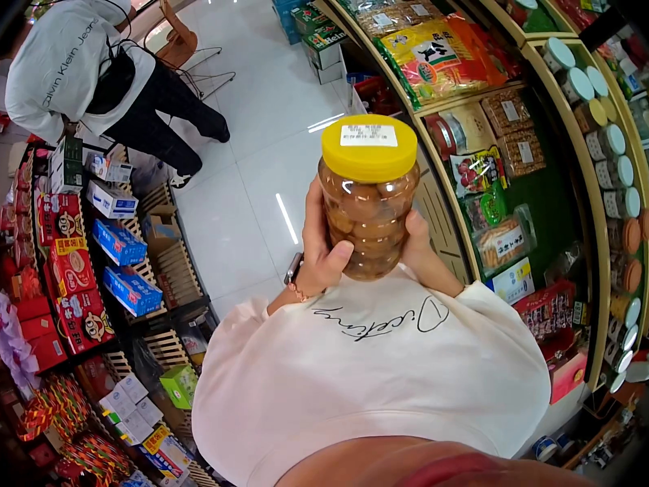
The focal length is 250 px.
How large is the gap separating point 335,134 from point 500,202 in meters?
0.863

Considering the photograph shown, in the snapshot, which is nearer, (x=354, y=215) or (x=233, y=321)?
(x=354, y=215)

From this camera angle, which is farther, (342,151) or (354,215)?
(354,215)

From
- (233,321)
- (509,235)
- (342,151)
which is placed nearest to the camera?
(342,151)

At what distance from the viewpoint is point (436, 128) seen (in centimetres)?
75.7

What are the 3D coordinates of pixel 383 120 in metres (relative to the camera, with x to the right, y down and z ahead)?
(0.046, -0.096, 0.174)

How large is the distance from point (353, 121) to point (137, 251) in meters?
1.329

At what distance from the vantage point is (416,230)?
0.692ft

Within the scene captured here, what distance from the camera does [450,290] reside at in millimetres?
313

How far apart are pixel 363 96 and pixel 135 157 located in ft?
5.019

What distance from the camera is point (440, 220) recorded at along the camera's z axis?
3.500 ft

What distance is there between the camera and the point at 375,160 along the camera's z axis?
15.1cm

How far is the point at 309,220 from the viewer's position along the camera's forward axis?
0.805 ft

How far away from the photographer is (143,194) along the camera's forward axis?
1.480m

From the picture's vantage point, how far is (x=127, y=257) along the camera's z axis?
3.178ft

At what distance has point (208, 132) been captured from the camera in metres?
1.305

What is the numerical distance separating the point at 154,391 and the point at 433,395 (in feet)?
4.940

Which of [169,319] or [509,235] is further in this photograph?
[169,319]

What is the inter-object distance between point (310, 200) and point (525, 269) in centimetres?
99.9

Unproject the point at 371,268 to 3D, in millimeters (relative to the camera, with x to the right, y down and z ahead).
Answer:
(49, 26, 257)

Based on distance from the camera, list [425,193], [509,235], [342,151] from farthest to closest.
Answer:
[425,193]
[509,235]
[342,151]

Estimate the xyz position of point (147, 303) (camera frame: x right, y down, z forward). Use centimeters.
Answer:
(-90.3, 30.9, 100.6)

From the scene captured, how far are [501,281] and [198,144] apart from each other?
195.1 cm
